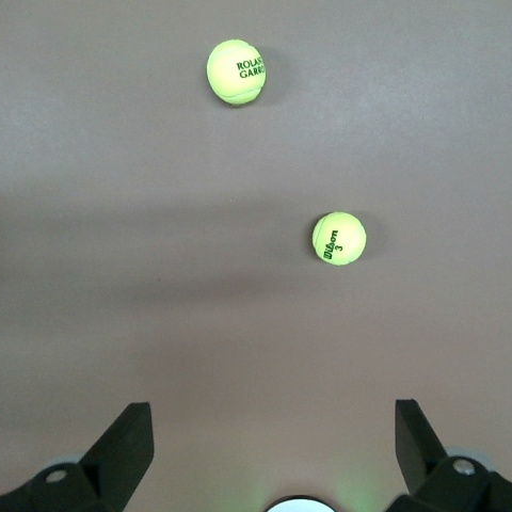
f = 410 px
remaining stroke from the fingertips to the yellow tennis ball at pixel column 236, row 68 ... 32.5 cm
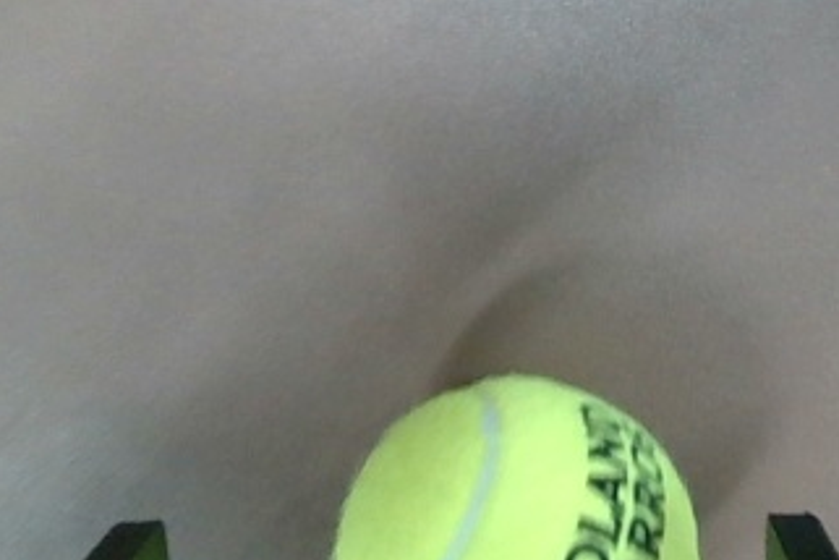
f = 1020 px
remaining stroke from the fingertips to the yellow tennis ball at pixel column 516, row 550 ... 0.5 cm
